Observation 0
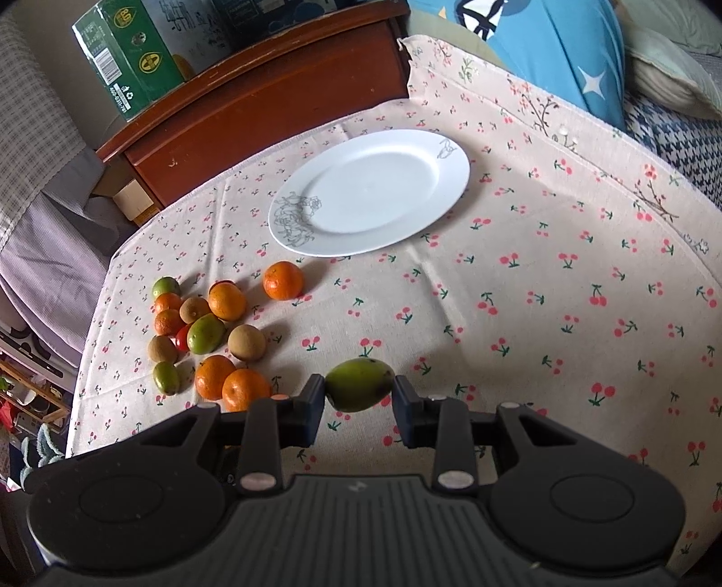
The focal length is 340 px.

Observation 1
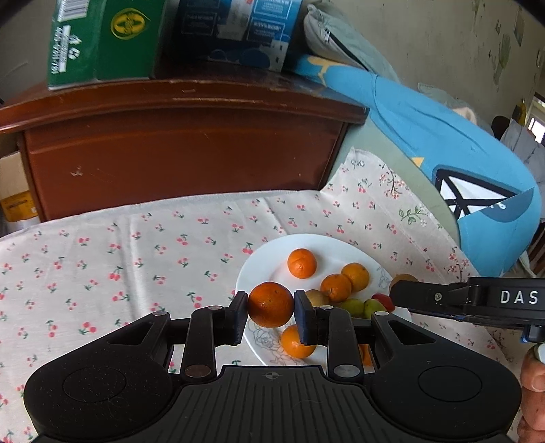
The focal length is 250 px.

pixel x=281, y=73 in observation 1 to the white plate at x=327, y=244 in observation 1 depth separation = 0.092 meters
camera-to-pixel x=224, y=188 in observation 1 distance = 0.347 meters
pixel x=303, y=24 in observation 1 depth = 0.367 meters
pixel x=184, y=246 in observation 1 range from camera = 0.274 meters
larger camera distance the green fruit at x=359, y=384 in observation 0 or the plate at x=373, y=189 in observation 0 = The plate
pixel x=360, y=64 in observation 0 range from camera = 0.385 meters
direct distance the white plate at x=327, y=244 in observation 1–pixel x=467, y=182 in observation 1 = 0.200 meters
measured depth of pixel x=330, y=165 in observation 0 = 0.366 meters
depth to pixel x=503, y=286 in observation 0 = 0.208 meters
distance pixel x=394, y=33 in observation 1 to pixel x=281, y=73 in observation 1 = 0.661 meters
